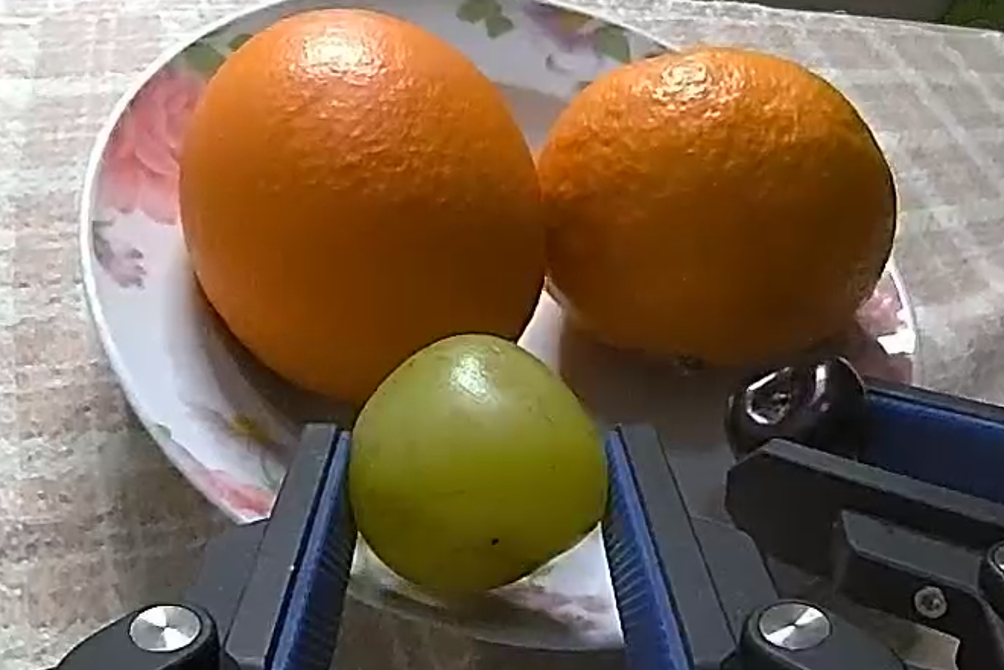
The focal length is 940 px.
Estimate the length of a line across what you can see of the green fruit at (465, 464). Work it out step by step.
True size ≈ 3.2 cm
Endpoints: (397, 367), (540, 570)
Size in pixels = √((540 − 397)² + (570 − 367)²) = 248 px
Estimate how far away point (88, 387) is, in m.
0.173
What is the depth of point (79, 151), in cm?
22.0
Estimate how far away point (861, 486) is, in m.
0.119
